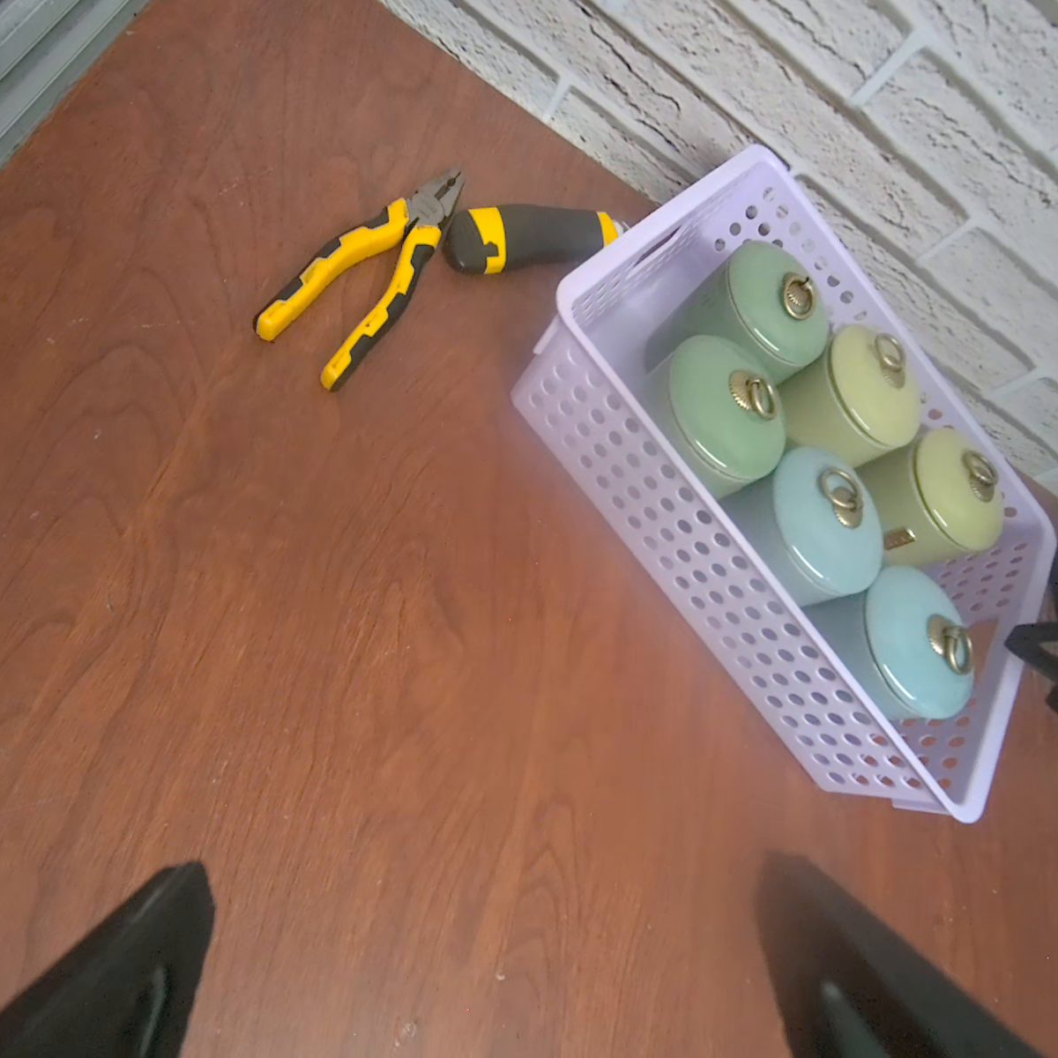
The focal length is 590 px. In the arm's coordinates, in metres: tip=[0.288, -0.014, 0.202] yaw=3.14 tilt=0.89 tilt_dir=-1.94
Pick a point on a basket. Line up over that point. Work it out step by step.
Basket: pixel (916, 762)
Where the gripper would land: (314, 806)
Gap right in the image ≈ 0.302 m
Gap up in the image ≈ 0.016 m
Image right, in the arm's axes = (cos(yaw), sin(yaw)) = (cos(3.14), sin(3.14)) = (-1.000, 0.002)
Image up, in the arm's axes = (-sin(yaw), cos(yaw)) = (-0.002, -1.000)
Move = gap right × image right + gap up × image up = 0.302 × (-1.000, 0.002) + 0.016 × (-0.002, -1.000) = (-0.302, -0.015) m
New position = tip + move = (0.288, -0.014) + (-0.302, -0.015) = (-0.014, -0.029) m
Distance to move = √((-0.302)² + (-0.015)²) = 0.302 m
Already lined up (within 0.02 m)? 0.302 ≥ 0.02, so no
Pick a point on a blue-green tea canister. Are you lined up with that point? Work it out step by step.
Blue-green tea canister: pixel (757, 302)
Where the gripper would land: (314, 806)
Gap right in the image ≈ 0.220 m
Gap up in the image ≈ 0.257 m
Image right, in the arm's axes = (cos(yaw), sin(yaw)) = (cos(3.14), sin(3.14)) = (-1.000, 0.002)
Image up, in the arm's axes = (-sin(yaw), cos(yaw)) = (-0.002, -1.000)
Move = gap right × image right + gap up × image up = 0.220 × (-1.000, 0.002) + 0.257 × (-0.002, -1.000) = (-0.221, -0.257) m
New position = tip + move = (0.288, -0.014) + (-0.221, -0.257) = (0.067, -0.271) m
Distance to move = √((-0.221)² + (-0.257)²) = 0.339 m
Lined up (within 0.02 m)? 0.339 ≥ 0.02, so no
